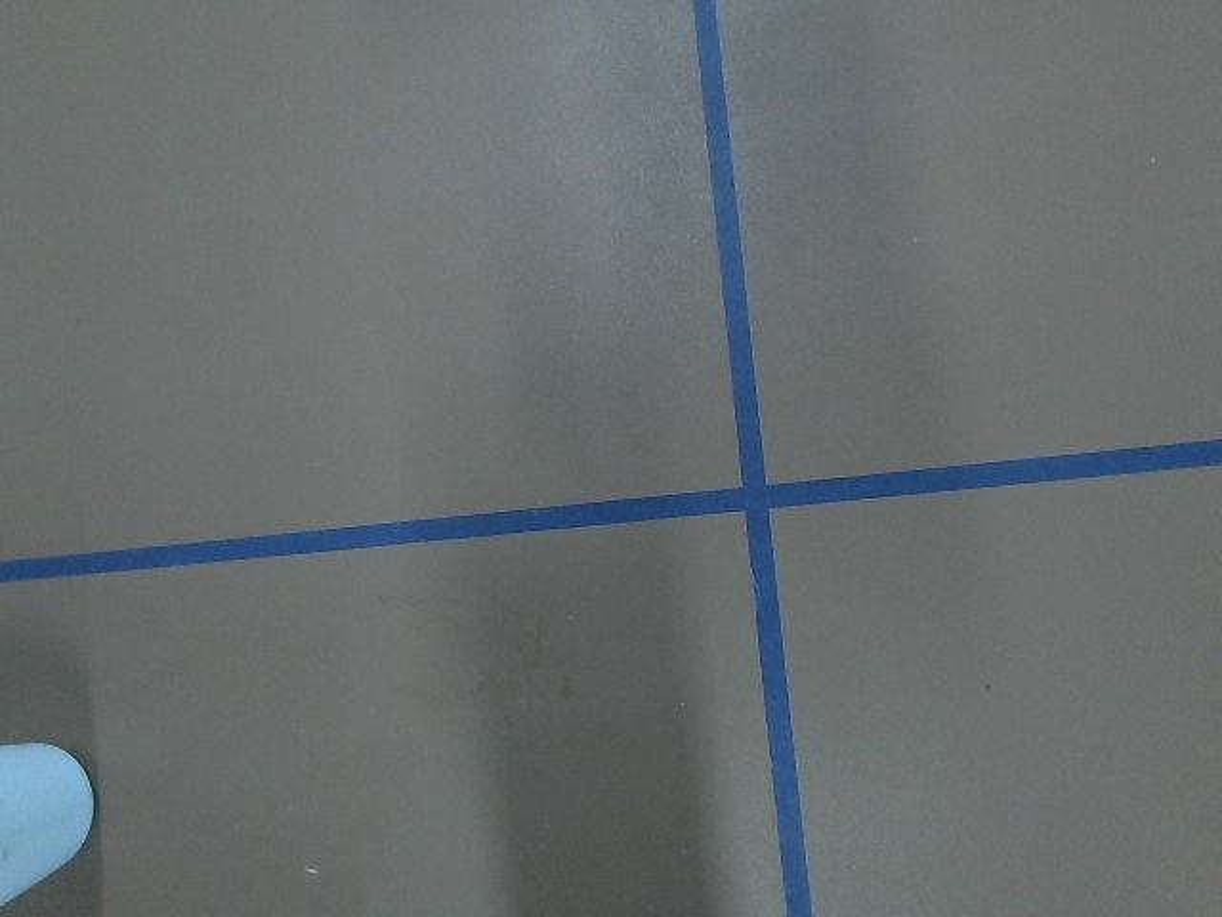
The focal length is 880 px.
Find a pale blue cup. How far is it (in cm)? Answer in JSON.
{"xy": [44, 784], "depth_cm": 37.4}
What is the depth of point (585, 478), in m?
0.384
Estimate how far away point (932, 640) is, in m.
0.357
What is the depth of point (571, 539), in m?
0.382
